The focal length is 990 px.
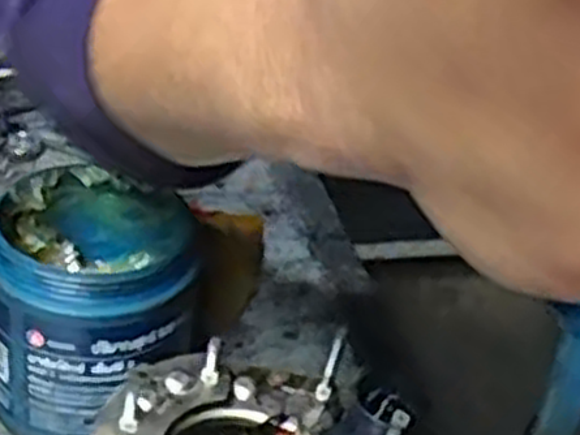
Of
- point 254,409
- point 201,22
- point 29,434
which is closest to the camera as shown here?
point 201,22

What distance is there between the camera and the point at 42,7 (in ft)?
0.981

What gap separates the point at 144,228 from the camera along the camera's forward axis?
45.7 centimetres

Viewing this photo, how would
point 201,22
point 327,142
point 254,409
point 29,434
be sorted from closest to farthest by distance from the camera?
point 327,142 < point 201,22 < point 254,409 < point 29,434

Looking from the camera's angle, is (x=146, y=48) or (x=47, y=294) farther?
(x=47, y=294)

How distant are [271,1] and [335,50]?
2.7 centimetres

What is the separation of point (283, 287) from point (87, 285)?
7.56 inches

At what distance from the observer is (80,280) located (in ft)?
1.233

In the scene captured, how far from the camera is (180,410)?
348 millimetres

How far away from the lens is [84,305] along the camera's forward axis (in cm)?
37.8

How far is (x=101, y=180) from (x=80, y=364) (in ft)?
0.301

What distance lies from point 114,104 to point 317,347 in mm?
256

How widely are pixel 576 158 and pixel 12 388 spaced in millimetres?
317

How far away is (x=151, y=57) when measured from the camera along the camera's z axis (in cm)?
25.1

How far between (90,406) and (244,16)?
23.3cm

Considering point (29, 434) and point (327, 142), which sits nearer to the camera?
point (327, 142)

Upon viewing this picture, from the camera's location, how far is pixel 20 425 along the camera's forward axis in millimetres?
421

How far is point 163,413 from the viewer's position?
1.129 ft

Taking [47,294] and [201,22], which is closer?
[201,22]

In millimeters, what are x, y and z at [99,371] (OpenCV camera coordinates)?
(-78, 63, 395)

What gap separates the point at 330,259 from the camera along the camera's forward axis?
0.589 m

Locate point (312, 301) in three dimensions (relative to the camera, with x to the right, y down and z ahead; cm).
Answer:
(1.2, 4.7, 54.8)

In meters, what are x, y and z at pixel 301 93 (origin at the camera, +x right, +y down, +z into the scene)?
(0.002, -0.026, 0.209)
